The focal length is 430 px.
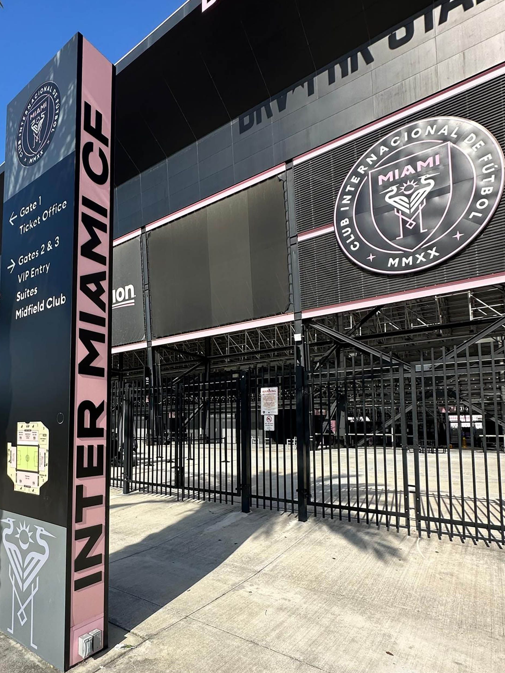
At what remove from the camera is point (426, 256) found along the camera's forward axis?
11.5 meters

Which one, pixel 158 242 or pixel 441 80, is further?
pixel 158 242

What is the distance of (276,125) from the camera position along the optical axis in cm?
1536

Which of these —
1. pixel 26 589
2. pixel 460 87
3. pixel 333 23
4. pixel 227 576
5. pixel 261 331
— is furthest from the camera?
pixel 261 331

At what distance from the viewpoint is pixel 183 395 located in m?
9.60

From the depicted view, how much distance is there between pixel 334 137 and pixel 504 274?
6784 mm

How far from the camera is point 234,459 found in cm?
1570

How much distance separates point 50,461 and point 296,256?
11412mm

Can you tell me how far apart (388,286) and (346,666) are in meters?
10.1

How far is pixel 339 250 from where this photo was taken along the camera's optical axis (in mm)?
13065

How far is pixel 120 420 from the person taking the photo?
36.6 ft

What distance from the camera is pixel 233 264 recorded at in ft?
52.1

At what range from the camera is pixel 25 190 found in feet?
14.7

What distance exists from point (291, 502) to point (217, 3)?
15.6 meters

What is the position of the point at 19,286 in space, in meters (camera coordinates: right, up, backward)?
(-2.34, 0.50, -4.37)

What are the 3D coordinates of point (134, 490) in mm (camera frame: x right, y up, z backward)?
(-2871, -3754, -10589)

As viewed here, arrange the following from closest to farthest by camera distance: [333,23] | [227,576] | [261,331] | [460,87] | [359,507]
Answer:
[227,576], [359,507], [460,87], [333,23], [261,331]

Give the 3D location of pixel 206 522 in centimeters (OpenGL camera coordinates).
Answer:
(-80, -323, -751)

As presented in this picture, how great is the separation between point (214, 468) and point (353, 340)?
6.89 metres

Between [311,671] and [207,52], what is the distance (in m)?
18.1

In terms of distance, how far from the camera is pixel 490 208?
1069 cm

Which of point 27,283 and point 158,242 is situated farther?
point 158,242

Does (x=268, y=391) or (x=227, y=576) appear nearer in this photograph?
(x=227, y=576)
